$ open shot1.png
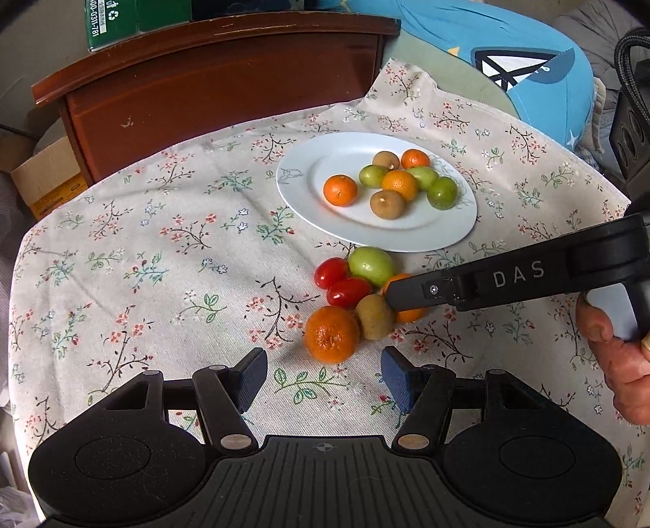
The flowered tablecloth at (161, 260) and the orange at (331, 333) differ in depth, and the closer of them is the orange.
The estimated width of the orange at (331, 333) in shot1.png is 1.3 in.
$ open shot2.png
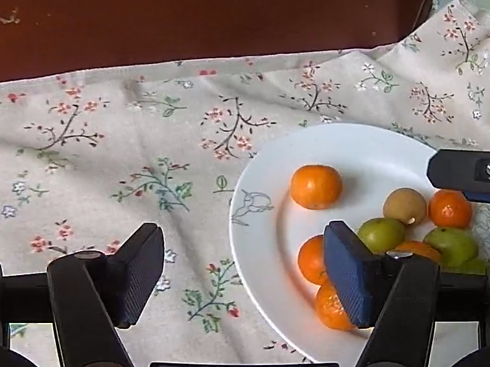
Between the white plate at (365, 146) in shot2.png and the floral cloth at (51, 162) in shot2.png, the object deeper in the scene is the white plate.
